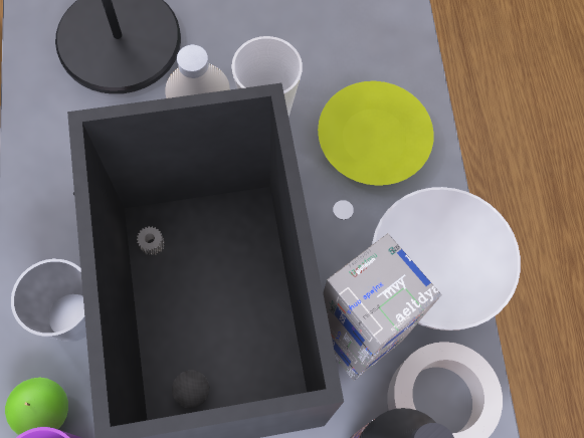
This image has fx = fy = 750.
depth reading for the coin at pixel [343, 210]: 899mm
depth of point [480, 383]: 786mm
distance from point [82, 6] to the cup at pixel [50, 300]: 392mm
proximity winner the cup at pixel [50, 300] vs point [581, 151]: The cup at pixel [50, 300]
camera-to-bowl at pixel [456, 253] distance: 882mm
camera-to-plate at pixel [375, 133] distance: 935mm
